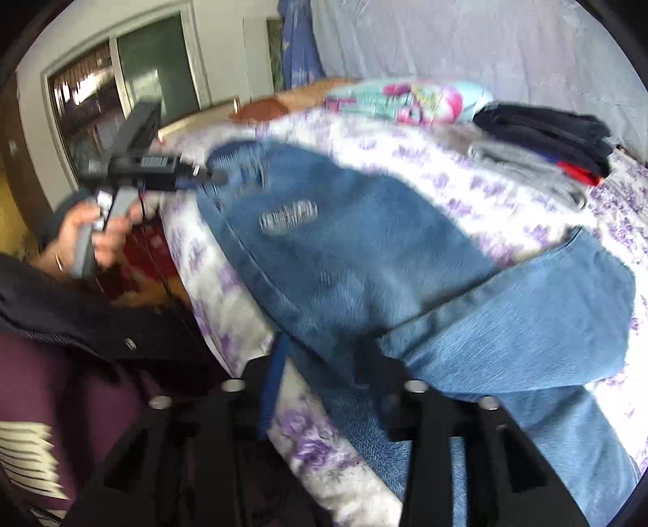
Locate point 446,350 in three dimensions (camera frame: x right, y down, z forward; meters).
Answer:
(0.070, 0.043, 0.129)

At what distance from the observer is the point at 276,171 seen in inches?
11.27

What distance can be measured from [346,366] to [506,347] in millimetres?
108

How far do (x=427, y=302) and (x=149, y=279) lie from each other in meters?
0.766

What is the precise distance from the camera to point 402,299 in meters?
0.156

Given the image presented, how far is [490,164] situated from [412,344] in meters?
0.397

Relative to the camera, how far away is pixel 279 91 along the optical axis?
1.509m

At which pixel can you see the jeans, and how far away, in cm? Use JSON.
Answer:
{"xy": [365, 251], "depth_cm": 18.5}

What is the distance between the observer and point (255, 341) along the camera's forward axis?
0.183m

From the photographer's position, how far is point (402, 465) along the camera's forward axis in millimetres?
104

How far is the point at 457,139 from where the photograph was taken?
0.465 m

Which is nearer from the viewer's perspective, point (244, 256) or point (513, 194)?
point (244, 256)

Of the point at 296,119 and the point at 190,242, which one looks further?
the point at 296,119

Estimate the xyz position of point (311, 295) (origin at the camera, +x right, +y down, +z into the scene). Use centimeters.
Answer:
(-1.0, 1.3, 17.2)

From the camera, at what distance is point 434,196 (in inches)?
11.82

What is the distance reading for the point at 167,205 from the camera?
0.407 meters

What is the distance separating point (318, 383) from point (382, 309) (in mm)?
62
